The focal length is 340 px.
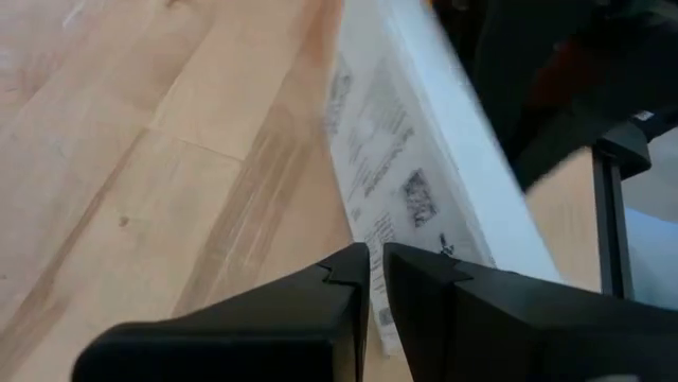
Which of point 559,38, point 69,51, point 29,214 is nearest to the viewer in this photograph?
point 559,38

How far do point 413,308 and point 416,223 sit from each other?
0.025m

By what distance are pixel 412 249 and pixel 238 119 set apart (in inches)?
4.34

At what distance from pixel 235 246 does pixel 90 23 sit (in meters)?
0.136

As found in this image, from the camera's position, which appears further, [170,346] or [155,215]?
[155,215]

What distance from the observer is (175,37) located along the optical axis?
174mm

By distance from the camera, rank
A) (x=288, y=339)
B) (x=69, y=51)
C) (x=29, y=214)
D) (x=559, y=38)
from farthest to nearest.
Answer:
(x=69, y=51) > (x=29, y=214) > (x=559, y=38) > (x=288, y=339)

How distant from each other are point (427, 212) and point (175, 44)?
0.158m

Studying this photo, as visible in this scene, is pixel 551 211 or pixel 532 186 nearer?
pixel 532 186

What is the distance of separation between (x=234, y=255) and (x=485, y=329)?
10.7 centimetres

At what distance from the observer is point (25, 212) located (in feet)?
0.417

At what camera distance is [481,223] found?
75 mm

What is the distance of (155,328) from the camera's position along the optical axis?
40 mm

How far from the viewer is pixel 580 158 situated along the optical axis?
19.9cm

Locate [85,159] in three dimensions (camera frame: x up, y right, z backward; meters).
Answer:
(0.014, -0.106, -0.140)

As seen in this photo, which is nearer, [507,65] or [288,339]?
[288,339]

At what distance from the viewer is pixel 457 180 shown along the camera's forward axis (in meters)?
0.078

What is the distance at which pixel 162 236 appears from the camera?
0.134 m

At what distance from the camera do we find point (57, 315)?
116 millimetres

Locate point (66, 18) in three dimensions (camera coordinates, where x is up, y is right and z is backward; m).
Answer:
(0.086, -0.134, -0.165)

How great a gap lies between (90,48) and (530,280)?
202 millimetres

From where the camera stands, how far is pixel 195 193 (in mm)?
144

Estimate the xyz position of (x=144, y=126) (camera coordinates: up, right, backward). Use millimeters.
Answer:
(30, -87, -151)
